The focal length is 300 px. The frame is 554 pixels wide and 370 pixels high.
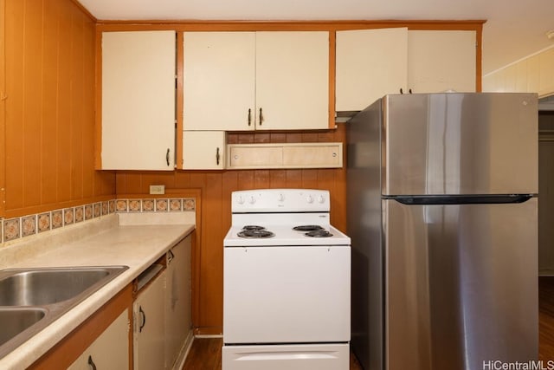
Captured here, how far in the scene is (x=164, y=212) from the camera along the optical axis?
7.78 ft

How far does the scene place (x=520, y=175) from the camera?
1.53 m

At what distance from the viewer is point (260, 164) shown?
7.49 ft

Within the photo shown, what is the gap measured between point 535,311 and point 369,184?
1.04 meters

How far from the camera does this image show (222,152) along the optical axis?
6.85 ft

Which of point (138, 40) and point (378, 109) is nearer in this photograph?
point (378, 109)

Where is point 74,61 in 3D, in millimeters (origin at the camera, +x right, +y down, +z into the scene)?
(-1199, -731, 1795)

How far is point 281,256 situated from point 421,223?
741 millimetres

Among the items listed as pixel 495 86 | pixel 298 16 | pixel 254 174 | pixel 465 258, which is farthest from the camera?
pixel 495 86

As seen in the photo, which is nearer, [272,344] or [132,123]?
[272,344]

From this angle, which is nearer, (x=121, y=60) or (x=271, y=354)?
(x=271, y=354)

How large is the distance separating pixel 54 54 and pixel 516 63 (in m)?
3.46

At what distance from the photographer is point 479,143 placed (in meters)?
1.52

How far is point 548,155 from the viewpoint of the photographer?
13.2ft

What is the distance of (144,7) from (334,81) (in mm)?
1288

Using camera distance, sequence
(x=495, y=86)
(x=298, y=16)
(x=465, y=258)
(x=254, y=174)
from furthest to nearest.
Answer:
1. (x=495, y=86)
2. (x=254, y=174)
3. (x=298, y=16)
4. (x=465, y=258)

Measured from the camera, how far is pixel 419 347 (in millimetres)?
1559

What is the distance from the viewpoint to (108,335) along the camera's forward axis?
1055 millimetres

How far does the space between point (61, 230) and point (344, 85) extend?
1923 mm

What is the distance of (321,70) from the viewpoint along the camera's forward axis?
2049 mm

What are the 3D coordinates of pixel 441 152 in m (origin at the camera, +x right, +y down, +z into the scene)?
(0.82, -0.17, 1.53)

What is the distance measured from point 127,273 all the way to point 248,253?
63 centimetres

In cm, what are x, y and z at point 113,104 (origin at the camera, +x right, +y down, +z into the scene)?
(-109, -54, 204)
